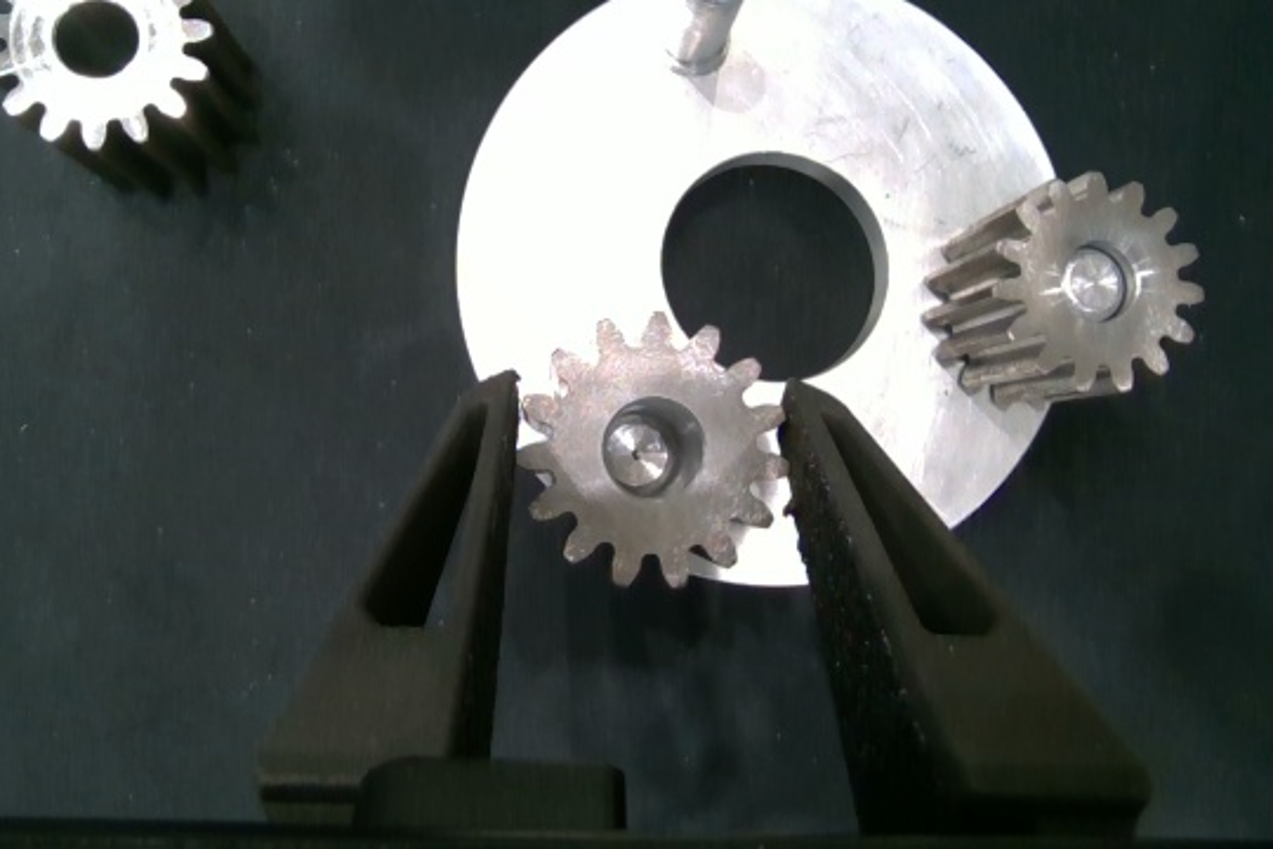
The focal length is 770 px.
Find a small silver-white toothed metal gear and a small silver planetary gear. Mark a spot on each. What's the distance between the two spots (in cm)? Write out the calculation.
Small silver-white toothed metal gear: pixel (1064, 291), depth ≈ 14.3 cm
Small silver planetary gear: pixel (137, 71), depth ≈ 13.9 cm
Gap in the image plane ≈ 17.6 cm
Depth gap = 14.3 − 13.9 = 0.4 cm
Straight-line distance = √(gap in the image plane² + depth gap²) = √(17.6² + 0.4²) = 17.6 cm
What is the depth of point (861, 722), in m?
0.086
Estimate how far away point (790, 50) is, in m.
0.164
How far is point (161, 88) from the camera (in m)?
0.139
